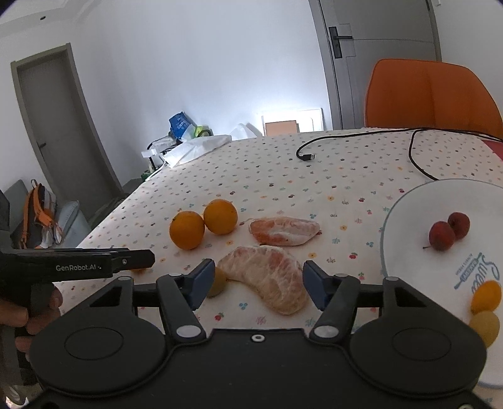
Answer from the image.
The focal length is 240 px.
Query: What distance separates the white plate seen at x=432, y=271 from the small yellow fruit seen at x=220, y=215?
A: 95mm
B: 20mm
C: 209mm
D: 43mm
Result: C
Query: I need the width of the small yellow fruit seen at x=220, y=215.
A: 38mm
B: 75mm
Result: A
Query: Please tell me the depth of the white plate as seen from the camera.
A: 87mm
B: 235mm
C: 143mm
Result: C
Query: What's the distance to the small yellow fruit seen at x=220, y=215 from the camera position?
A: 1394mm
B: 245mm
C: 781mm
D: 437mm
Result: B
